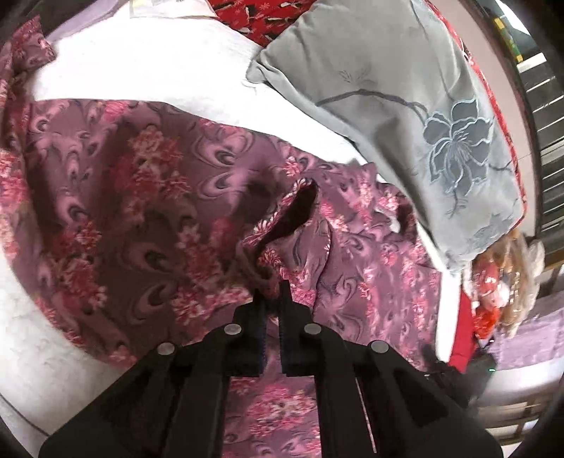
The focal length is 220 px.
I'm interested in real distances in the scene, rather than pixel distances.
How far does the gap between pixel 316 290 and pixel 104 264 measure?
0.144m

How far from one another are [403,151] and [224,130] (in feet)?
0.713

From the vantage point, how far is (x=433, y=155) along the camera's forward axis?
0.226m

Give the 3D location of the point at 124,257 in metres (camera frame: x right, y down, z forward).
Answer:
(-0.086, 0.015, 0.103)

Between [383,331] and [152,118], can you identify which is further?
[383,331]

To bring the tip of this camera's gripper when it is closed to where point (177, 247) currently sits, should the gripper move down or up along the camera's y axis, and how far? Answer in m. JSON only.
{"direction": "up", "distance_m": 0.025}

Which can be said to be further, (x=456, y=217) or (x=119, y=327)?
(x=456, y=217)

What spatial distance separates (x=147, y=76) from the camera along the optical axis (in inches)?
5.72

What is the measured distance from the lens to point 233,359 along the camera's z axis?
0.068 meters

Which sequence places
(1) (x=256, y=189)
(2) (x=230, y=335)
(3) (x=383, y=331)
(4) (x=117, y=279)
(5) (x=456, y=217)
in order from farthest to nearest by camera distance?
(5) (x=456, y=217), (3) (x=383, y=331), (1) (x=256, y=189), (4) (x=117, y=279), (2) (x=230, y=335)

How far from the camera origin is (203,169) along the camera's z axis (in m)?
0.139

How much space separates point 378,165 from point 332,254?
0.176 m

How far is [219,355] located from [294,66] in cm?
27.0

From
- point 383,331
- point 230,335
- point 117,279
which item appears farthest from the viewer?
point 383,331

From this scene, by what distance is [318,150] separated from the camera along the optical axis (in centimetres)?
23.2

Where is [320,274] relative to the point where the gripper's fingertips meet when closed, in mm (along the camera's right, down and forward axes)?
(36, -3, 30)

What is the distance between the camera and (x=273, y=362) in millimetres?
136

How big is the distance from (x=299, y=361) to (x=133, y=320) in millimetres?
93

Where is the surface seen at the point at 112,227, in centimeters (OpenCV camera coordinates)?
(-9.4, -0.3, 10.2)

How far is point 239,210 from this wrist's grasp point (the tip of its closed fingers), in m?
0.057

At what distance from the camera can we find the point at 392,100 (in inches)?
7.30

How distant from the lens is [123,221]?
4.18 inches

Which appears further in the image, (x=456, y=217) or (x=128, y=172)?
(x=456, y=217)

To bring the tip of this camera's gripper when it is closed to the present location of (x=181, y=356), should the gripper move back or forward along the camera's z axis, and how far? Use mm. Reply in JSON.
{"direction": "back", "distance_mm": 65}

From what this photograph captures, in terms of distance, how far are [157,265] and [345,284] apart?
0.144m

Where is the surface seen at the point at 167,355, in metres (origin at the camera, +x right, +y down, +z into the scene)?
(-0.038, 0.044, 0.062)

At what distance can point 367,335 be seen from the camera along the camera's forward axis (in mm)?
181
